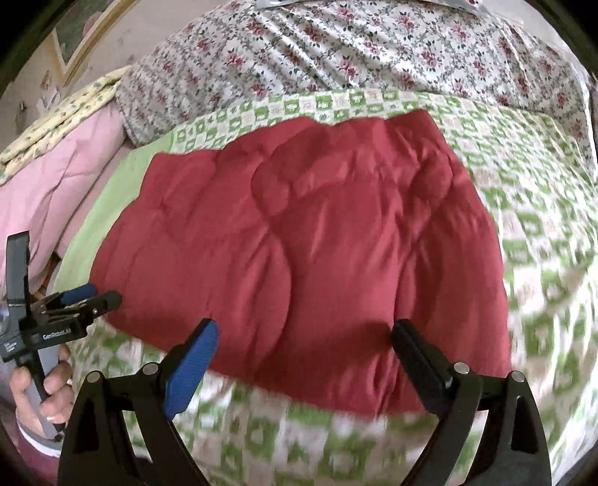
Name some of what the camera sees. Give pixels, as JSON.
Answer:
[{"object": "pink quilt", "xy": [56, 176]}, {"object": "yellow flowered cloth", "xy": [71, 104]}, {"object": "rose-print cloth", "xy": [355, 48]}]

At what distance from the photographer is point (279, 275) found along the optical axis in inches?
5.59

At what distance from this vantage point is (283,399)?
0.170 m

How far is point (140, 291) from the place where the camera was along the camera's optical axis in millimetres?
171

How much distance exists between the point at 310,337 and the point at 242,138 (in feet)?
0.874

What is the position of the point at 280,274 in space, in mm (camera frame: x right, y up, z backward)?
(-14, -11, -142)

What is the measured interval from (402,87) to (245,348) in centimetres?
61.2

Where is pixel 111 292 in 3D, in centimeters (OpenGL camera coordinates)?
(-19.7, -3.7, -17.3)

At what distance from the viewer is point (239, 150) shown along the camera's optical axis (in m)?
0.262

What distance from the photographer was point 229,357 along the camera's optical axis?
0.134 metres

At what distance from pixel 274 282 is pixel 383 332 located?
71mm

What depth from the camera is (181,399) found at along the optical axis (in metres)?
0.065

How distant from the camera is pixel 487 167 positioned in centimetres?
25.0

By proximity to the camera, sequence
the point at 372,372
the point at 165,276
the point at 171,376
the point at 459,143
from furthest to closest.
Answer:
the point at 459,143 > the point at 165,276 > the point at 372,372 > the point at 171,376

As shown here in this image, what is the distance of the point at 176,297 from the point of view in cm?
15.4

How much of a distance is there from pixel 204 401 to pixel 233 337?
0.144 m

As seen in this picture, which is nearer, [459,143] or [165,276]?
[165,276]

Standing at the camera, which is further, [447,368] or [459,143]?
[459,143]
